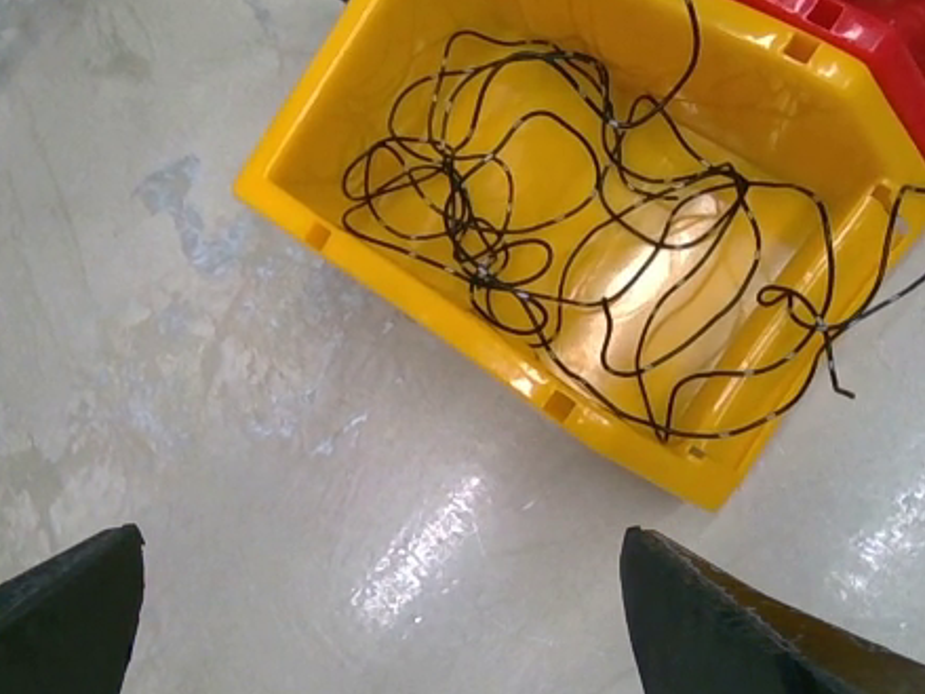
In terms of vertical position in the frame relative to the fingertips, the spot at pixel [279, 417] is further up.
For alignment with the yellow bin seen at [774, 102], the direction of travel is right.
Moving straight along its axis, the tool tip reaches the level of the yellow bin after 0.14 meters.
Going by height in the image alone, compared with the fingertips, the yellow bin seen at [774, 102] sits higher.
